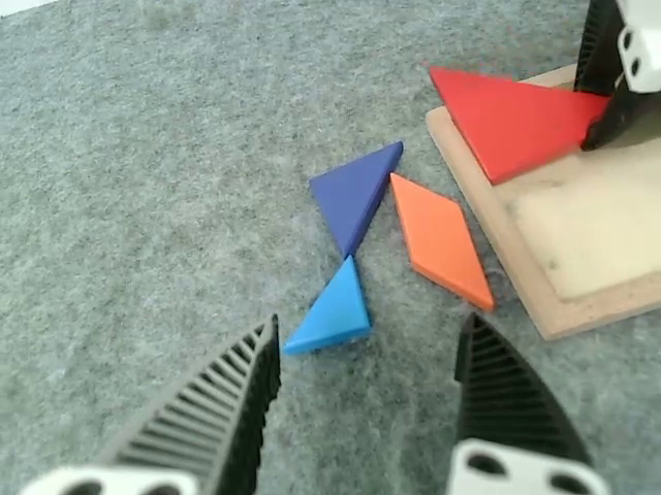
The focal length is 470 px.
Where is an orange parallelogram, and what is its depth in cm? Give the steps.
Pixel: (443, 240)
Edge pixels: (408, 254), (469, 232)
Size in pixels = √((469 − 408)² + (254 − 232)²) = 65 px
True size ≈ 2.7 cm
Depth = focal length × true size / size in pixels = 470 × 2.7 / 65 = 19.5 cm
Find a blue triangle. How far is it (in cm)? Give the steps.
Pixel: (333, 310)
Edge pixels: (314, 302), (361, 336)
Size in pixels = √((361 − 314)² + (336 − 302)²) = 58 px
True size ≈ 2.3 cm
Depth = focal length × true size / size in pixels = 470 × 2.3 / 58 = 18.6 cm
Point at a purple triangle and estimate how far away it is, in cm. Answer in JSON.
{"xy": [356, 190], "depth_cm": 21.1}
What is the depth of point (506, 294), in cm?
18.2
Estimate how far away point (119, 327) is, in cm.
20.4
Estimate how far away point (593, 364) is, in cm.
16.5
